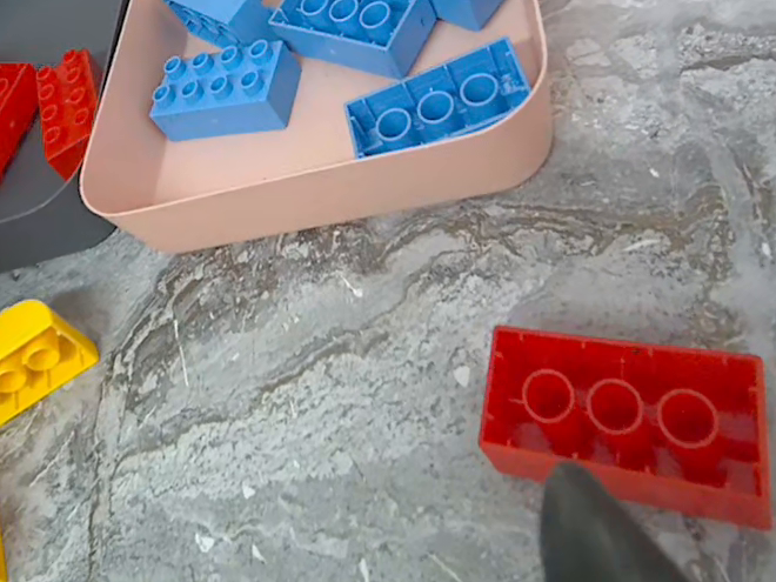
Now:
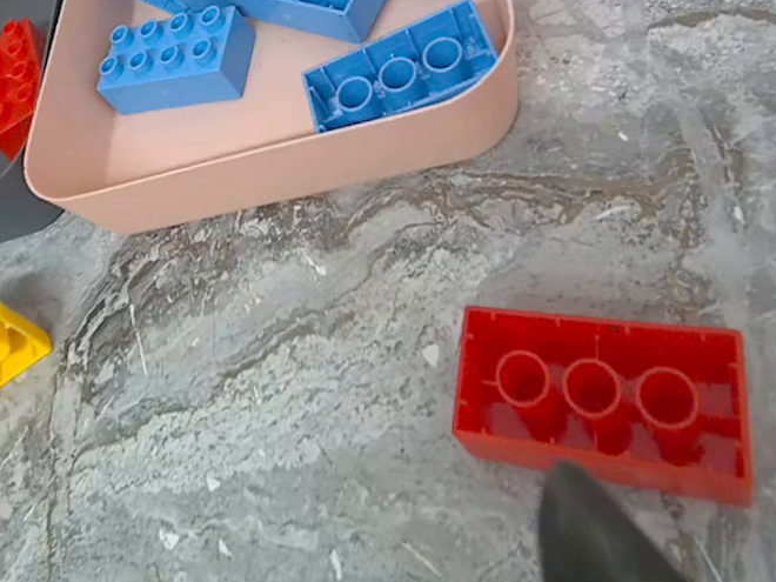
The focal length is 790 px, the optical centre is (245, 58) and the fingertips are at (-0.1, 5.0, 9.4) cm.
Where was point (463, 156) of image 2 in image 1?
[498, 188]
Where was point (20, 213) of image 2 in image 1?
[74, 229]
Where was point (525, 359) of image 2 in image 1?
[551, 377]
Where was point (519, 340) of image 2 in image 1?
[545, 360]
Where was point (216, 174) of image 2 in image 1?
[260, 196]
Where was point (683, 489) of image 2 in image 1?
[705, 512]
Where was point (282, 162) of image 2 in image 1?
[323, 188]
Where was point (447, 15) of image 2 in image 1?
[484, 53]
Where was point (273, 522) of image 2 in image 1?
[305, 530]
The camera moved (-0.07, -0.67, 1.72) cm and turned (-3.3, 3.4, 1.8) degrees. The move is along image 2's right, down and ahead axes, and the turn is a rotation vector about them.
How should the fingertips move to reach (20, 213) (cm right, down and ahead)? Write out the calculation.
Same point in image 1: (74, 229)
Lens distortion: small
Corrected for the turn = (74, 229) rotated by (3.3, -3.4, -1.8) degrees = (31, 190)
Disparity in y = 190 - 213 = -23 px
Pixels from centre = 190 - 58 = 132 px
Depth = (focal length × move down - pixels from centre × move ahead) / disparity = (790 × (-0.67) - 132 × 1.72) / (-23) = (-529.3 - 227.04) / (-23) = -756.34 / (-23) = 32.9 cm
Right of the camera ≈ -9.4 cm
Down from the camera ≈ 6.1 cm
From the fingertips = (right, down, depth) - fingertips = (-9.4, 6.1, 32.9) - (-0.1, 5.0, 9.4) = (-9.3, 1.1, 23.5) cm
Would the fingertips close on that exact spot? no
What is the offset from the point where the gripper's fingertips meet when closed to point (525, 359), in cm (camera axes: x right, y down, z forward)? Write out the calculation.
Same point in image 1: (551, 377)
Lens distortion: small
Corrected for the turn = (551, 377) rotated by (3.3, -3.4, -1.8) degrees = (501, 311)
Disparity in y = 311 - 359 = -48 px
Pixels from centre = 311 - 58 = 253 px
Depth = (focal length × move down - pixels from centre × move ahead) / disparity = (790 × (-0.67) - 253 × 1.72) / (-48) = (-529.3 - 435.16) / (-48) = -964.46 / (-48) = 20.1 cm
Right of the camera ≈ 7.2 cm
Down from the camera ≈ 7.2 cm
From the fingertips = (right, down, depth) - fingertips = (7.2, 7.2, 20.1) - (-0.1, 5.0, 9.4) = (7.3, 2.2, 10.7) cm
Would the fingertips close on that exact spot? no
